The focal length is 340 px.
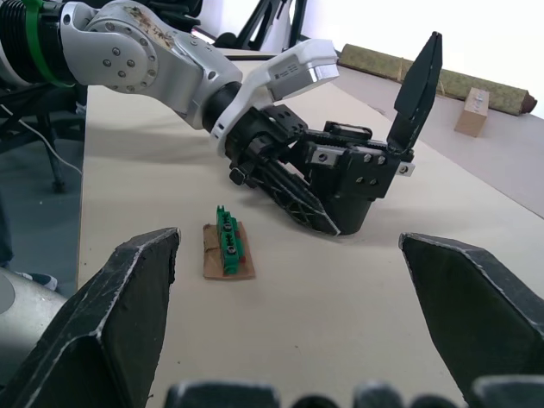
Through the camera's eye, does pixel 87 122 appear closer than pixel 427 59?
No

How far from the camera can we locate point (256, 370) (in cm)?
15.5

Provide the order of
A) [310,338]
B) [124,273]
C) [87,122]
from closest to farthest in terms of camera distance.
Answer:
[124,273] < [310,338] < [87,122]

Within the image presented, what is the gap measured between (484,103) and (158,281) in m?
0.62

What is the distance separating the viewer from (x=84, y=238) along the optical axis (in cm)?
20.9

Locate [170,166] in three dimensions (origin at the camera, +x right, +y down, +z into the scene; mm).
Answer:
(-86, -31, 287)

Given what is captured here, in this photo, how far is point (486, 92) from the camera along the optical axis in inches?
24.03

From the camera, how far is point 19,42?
234 millimetres

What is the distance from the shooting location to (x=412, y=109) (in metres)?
0.20

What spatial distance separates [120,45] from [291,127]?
0.13m

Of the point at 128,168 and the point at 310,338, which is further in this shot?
the point at 128,168

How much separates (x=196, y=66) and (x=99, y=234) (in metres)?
0.14

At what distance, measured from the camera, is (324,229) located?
0.799 ft

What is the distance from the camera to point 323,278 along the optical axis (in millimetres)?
210

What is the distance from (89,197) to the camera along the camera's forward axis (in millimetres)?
240

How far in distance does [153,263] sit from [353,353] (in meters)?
0.13

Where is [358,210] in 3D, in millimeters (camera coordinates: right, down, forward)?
(61, 5, 239)

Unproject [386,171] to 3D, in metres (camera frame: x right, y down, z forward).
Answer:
(0.075, -0.021, 0.223)

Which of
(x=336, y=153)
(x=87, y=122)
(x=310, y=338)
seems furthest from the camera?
(x=87, y=122)

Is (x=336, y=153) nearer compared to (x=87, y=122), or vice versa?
(x=336, y=153)

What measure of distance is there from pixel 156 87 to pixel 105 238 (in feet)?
0.40

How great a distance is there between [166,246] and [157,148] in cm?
23.9

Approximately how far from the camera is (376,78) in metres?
0.70
